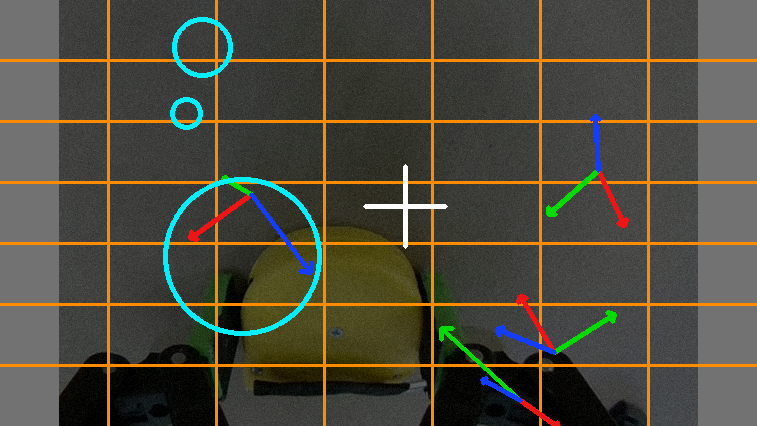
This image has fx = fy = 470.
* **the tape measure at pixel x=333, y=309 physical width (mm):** 49
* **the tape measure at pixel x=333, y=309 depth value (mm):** 121
